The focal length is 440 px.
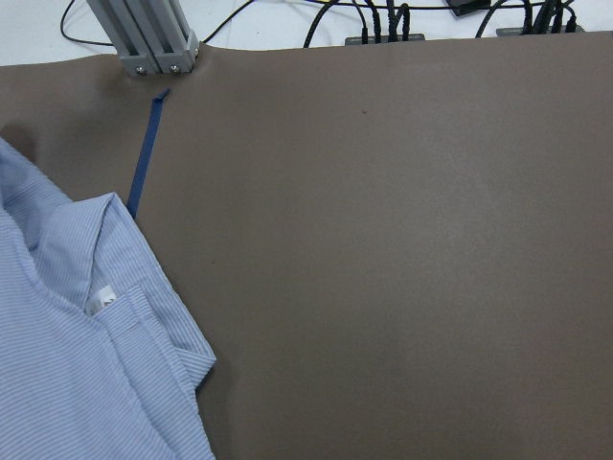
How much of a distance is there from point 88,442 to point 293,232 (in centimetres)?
18.7

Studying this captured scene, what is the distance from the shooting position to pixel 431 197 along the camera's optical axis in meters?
0.329

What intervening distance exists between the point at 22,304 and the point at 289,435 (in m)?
0.209

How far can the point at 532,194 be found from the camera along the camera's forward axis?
0.322 meters

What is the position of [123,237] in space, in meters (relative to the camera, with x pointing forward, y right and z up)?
(0.338, -0.141, -0.007)

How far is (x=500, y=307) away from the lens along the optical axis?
0.288 metres

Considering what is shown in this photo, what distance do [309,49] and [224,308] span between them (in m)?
0.252

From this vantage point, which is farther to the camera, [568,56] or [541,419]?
[568,56]

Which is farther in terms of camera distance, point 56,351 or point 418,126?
point 418,126

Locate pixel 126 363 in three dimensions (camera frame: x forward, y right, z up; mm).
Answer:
(295, -121, -90)

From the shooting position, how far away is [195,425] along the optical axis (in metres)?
0.271

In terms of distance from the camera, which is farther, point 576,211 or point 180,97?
point 180,97

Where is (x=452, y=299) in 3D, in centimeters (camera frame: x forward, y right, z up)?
(29.4, 9.6, -4.7)

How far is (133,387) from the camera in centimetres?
28.7

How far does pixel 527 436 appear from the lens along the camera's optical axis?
25.4cm

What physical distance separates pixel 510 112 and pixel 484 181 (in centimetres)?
7.1

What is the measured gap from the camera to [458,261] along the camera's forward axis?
1.002ft

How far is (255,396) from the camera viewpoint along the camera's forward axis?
0.280 m

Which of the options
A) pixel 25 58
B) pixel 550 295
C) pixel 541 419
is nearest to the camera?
pixel 541 419

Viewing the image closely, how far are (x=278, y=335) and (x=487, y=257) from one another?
15.2 cm

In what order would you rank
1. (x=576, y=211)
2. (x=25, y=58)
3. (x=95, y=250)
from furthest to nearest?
(x=25, y=58), (x=95, y=250), (x=576, y=211)

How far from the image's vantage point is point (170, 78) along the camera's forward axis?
0.412 metres

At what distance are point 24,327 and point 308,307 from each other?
196 mm
